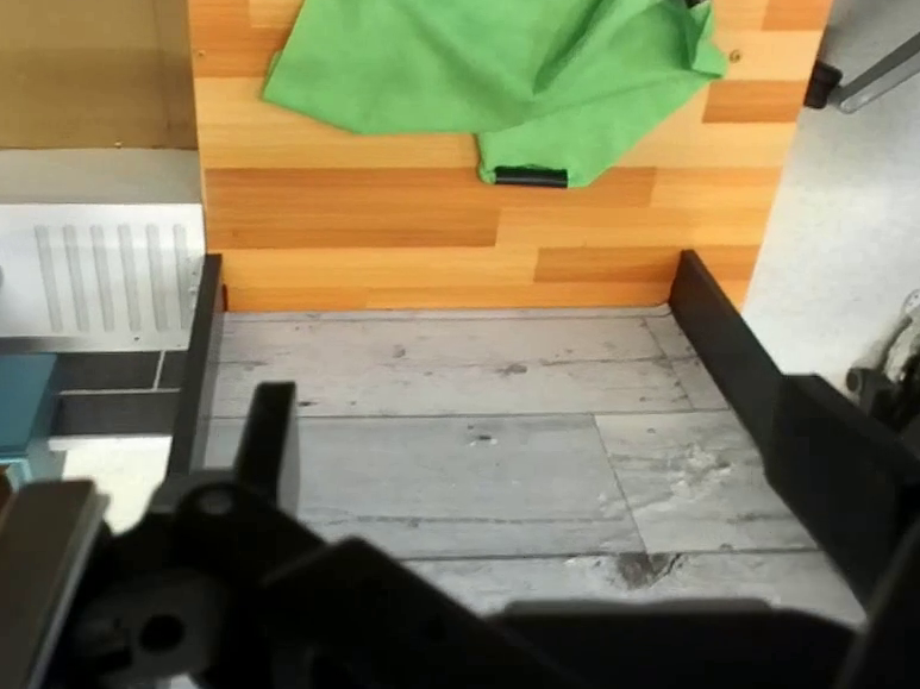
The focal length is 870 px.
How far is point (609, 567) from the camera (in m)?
0.439
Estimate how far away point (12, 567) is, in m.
0.100
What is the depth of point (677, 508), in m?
0.473
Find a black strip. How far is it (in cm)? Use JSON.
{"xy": [540, 177], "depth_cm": 58.7}
